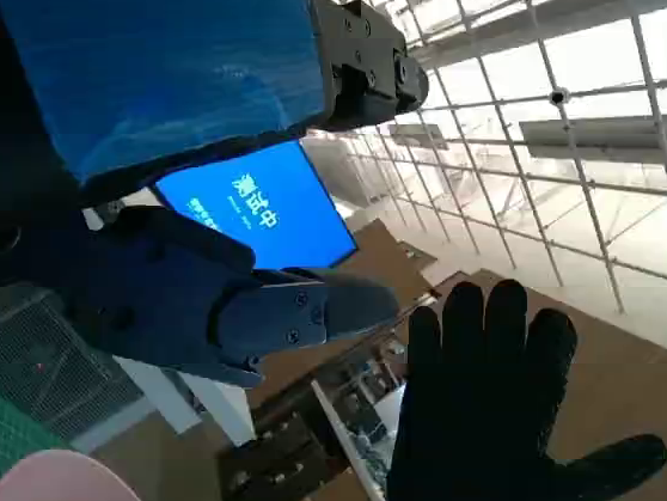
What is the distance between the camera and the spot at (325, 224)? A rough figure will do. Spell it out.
One hundred twenty-two centimetres.
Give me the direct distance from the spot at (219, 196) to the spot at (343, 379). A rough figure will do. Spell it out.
Two hundred sixty-two centimetres.
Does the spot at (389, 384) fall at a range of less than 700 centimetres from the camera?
Yes.
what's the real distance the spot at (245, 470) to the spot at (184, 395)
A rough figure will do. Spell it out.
One hundred eighty-five centimetres.
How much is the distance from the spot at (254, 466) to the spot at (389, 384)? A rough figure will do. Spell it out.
One hundred twelve centimetres.
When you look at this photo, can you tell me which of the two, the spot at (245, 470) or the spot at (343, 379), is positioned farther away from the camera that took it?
The spot at (343, 379).
